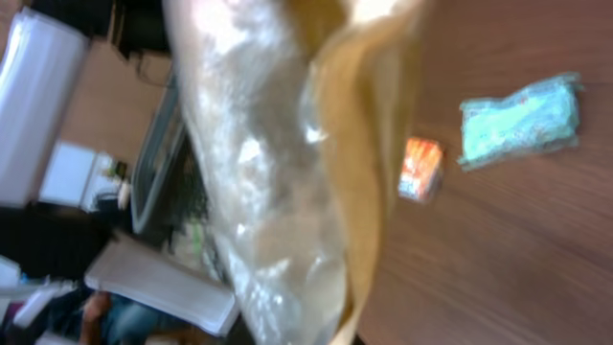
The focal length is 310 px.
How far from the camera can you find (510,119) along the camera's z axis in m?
0.345

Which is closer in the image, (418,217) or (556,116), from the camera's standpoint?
(556,116)

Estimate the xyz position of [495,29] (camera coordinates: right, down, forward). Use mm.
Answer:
(263, -194, 421)

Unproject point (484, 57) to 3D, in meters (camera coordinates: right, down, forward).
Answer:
(0.248, -0.157, 0.424)

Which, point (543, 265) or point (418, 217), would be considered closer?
point (543, 265)

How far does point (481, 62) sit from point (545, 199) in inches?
8.10

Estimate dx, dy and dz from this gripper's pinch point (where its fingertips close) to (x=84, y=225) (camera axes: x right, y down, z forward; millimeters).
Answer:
(-219, 20, 213)

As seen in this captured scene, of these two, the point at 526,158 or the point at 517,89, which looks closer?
the point at 526,158

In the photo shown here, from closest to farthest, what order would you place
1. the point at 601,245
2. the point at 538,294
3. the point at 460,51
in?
the point at 601,245 < the point at 538,294 < the point at 460,51

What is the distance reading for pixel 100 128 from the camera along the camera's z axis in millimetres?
1061

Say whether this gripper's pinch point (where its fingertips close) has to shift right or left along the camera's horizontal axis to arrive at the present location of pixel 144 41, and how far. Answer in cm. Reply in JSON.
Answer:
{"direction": "left", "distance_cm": 18.4}

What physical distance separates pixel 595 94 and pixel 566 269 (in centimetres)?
18.1

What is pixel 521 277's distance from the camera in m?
0.321

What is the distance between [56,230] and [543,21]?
1.923ft

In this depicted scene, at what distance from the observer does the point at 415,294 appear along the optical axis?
1.330 feet

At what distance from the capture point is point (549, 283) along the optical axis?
0.302 m

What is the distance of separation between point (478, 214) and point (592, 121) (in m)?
0.144

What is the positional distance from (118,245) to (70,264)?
4.5cm

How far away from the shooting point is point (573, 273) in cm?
29.0

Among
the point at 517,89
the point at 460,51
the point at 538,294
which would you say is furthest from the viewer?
the point at 460,51

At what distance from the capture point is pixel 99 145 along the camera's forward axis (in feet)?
3.544

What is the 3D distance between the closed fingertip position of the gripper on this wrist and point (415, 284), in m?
0.366

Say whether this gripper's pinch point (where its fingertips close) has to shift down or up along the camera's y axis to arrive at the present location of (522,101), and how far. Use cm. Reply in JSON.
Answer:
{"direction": "up", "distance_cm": 11.2}

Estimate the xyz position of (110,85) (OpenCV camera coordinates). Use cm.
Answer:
(-63.3, -28.0, 101.1)

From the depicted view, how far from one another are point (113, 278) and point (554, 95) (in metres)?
0.497

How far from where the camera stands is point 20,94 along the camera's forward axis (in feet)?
0.896

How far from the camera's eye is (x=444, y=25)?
49.1 cm
